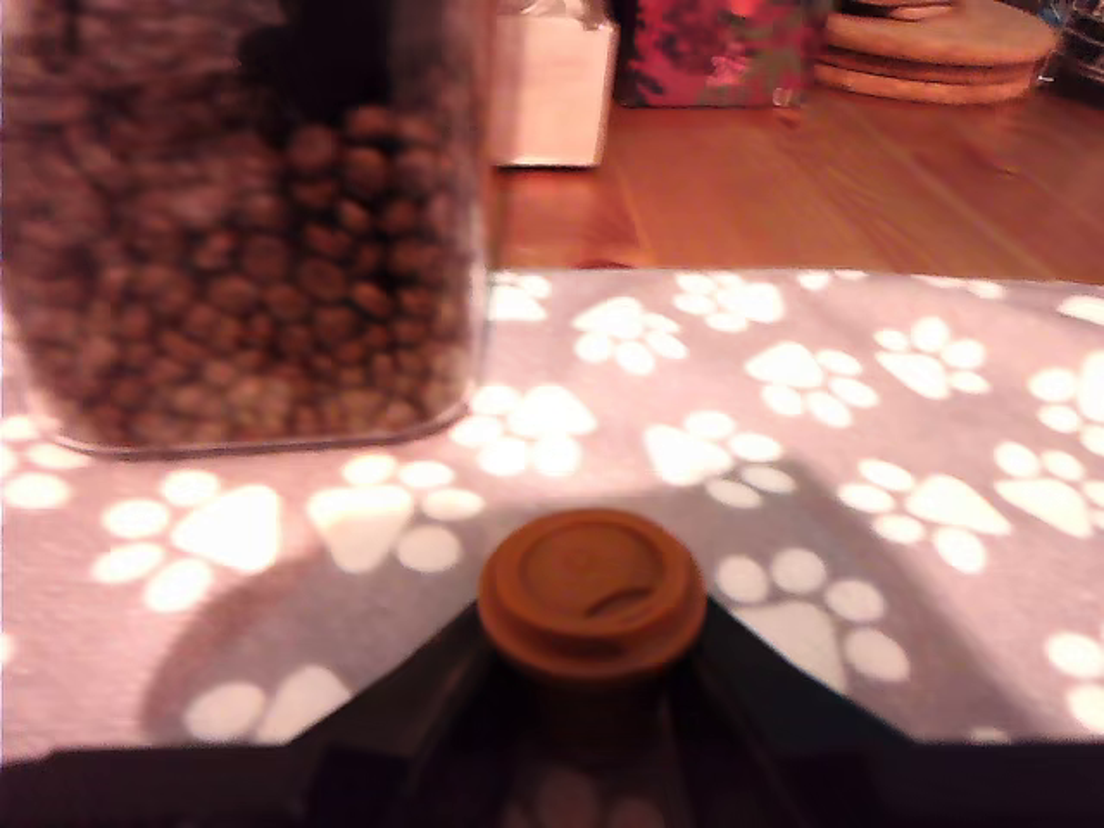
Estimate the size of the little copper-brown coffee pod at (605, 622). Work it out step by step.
Real size ≈ 3.1 cm
Opposite edges: (543, 518), (657, 710)
Size in pixels = √((657 - 543)² + (710 - 518)²) = 223 px
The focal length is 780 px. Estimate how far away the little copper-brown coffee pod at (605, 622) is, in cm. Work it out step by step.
Depth = focal length × real size / size in pixels = 780 × 3.1 / 223 = 10.8 cm
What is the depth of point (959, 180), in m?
0.329
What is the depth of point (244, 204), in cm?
13.1
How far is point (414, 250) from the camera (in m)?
0.144
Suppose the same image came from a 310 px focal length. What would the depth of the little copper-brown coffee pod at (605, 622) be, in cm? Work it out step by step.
Depth = focal length × real size / size in pixels = 310 × 3.1 / 223 = 4.3 cm
